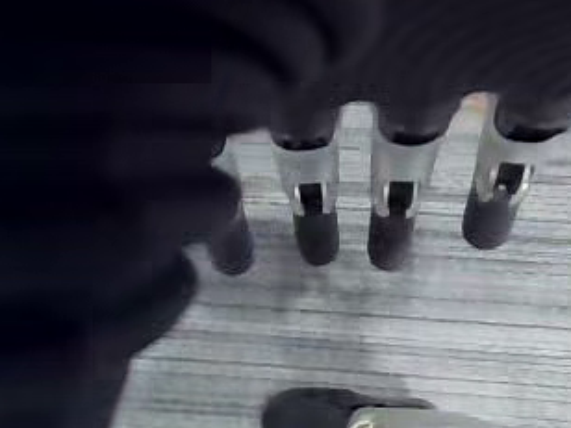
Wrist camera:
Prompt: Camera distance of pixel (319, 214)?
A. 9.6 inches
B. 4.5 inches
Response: A

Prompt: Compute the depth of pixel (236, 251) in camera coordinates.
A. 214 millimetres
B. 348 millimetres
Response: A

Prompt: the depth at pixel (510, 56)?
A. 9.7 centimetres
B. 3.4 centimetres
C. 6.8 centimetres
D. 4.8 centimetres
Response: A

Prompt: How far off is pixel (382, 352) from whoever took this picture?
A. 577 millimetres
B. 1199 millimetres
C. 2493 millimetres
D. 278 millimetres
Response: A

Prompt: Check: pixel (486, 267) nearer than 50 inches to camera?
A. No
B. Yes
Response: B

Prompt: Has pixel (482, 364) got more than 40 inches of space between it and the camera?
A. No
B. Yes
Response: A

